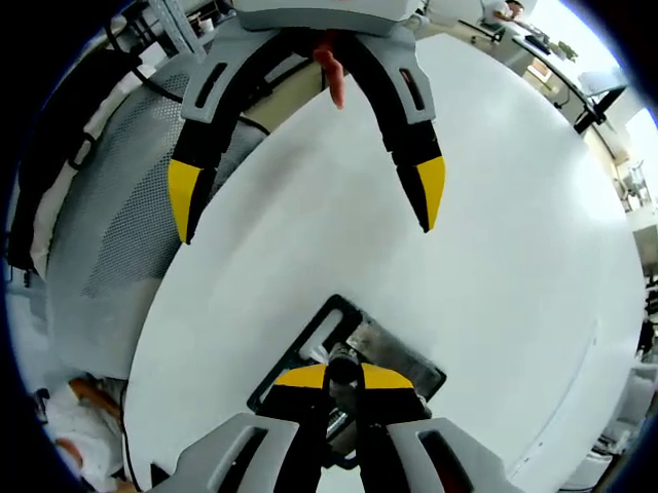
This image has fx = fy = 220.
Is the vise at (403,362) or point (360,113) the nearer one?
the vise at (403,362)

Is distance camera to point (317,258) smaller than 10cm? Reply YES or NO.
NO

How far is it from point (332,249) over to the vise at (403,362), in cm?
11.2cm

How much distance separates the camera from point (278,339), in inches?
7.3in

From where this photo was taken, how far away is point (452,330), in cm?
17.8cm

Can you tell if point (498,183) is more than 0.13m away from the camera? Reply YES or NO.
YES

